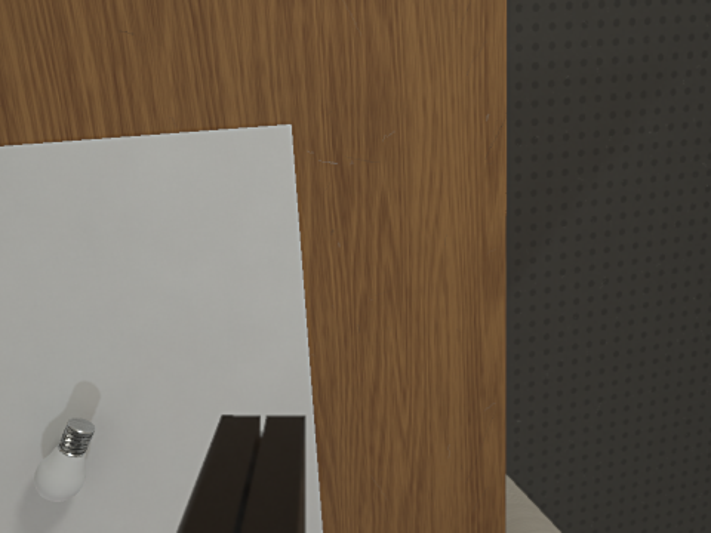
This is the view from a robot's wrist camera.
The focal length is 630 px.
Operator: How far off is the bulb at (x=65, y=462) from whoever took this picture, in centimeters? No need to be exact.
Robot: 29 cm.
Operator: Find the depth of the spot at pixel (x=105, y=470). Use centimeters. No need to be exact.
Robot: 32 cm.
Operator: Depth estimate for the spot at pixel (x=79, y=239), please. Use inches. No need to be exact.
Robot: 11 in.
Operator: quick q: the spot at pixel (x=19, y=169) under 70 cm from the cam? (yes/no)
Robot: Yes.
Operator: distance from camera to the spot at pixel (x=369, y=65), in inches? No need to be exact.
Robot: 12 in.
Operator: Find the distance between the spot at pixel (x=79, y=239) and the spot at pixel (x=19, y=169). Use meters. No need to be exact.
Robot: 0.04 m.
